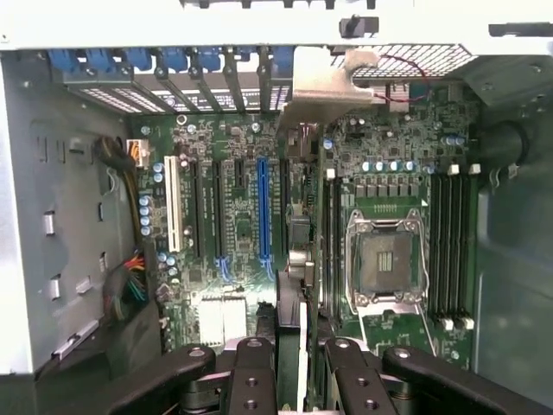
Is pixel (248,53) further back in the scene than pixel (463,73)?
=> No.
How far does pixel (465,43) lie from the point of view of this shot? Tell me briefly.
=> Around 168 mm.
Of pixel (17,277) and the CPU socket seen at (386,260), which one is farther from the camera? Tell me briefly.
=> The CPU socket seen at (386,260) is further away.
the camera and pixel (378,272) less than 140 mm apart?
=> No.
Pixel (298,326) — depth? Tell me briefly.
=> Depth: 126 mm.
